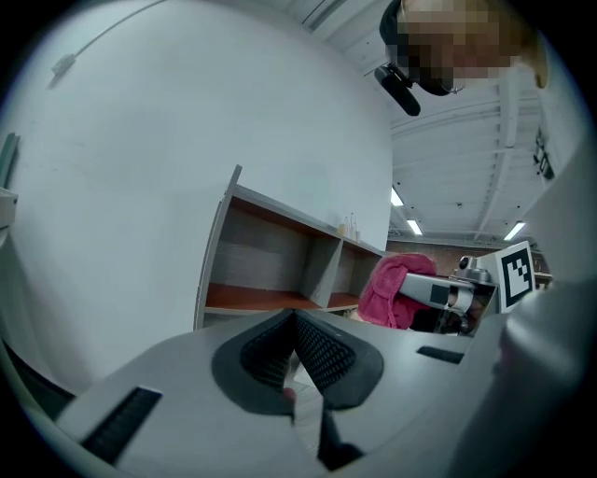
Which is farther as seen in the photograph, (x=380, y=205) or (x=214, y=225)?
(x=380, y=205)

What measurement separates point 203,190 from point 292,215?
0.24m

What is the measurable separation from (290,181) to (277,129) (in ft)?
0.63

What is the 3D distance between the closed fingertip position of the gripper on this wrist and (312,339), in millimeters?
33

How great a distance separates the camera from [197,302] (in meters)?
0.30

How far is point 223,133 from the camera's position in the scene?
31.5cm

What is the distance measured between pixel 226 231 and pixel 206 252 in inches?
2.82

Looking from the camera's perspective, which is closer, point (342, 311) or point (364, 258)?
point (342, 311)

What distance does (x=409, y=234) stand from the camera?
467.2 centimetres

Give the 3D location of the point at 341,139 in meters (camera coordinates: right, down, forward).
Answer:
(0.213, -0.484, 0.588)

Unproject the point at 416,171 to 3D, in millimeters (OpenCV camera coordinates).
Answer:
(2072, -1178, 1896)

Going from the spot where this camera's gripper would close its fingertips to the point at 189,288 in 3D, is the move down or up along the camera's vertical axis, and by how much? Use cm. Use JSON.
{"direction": "down", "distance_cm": 7.6}

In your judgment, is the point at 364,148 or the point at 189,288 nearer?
the point at 189,288

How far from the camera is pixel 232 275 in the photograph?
1.155 feet

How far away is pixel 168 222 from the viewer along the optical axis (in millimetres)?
264

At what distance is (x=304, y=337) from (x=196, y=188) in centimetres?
38.6

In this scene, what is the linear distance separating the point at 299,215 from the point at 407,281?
36.4 centimetres

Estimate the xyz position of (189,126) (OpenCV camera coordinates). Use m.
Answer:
(-0.292, -0.302, 0.261)

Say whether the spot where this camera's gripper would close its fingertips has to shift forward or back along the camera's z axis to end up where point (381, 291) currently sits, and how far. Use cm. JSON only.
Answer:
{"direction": "forward", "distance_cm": 3.8}

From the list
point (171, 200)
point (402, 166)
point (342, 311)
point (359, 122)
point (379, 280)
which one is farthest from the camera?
point (402, 166)

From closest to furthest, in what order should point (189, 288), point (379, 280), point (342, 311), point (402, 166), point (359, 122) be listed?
point (379, 280) < point (189, 288) < point (342, 311) < point (359, 122) < point (402, 166)

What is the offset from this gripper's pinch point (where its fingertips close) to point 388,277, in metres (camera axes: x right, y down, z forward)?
(0.099, -0.007, 0.036)

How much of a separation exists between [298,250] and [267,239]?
0.12 metres

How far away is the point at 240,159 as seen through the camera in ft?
1.15

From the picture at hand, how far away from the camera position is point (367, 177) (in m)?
0.72

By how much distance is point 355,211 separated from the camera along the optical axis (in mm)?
655

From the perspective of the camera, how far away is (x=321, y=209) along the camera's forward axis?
1.721 ft
